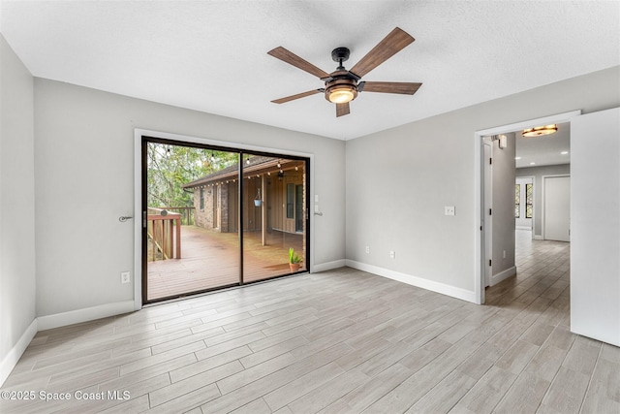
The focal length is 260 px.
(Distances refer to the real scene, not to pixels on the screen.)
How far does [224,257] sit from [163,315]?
167 cm

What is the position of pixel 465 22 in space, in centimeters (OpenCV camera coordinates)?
(109, -129, 181)

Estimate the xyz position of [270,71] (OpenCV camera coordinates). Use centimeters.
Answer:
(-38, -130, 248)

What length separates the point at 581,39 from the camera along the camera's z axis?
1.98 meters

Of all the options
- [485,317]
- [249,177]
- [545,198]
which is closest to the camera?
[485,317]

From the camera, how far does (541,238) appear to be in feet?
27.8

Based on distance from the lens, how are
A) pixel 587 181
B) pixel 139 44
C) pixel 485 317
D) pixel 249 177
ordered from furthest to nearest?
pixel 249 177 → pixel 485 317 → pixel 587 181 → pixel 139 44

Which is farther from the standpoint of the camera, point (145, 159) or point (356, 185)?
point (356, 185)

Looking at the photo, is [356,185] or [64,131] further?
[356,185]

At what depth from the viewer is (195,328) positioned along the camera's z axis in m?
2.69

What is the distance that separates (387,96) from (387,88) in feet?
2.79

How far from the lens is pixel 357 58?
2.27 metres

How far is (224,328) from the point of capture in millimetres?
2686

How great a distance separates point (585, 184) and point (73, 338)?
5.14 meters

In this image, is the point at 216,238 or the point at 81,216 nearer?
the point at 81,216

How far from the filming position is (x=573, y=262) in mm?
2578

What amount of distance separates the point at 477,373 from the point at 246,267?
372cm

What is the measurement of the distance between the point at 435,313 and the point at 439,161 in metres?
2.07

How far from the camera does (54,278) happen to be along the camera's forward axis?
2674 mm

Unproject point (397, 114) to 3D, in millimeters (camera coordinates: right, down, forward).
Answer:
(1266, -1329, 3721)

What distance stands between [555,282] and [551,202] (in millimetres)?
6027

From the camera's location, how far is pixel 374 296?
356 cm

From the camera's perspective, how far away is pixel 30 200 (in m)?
2.48
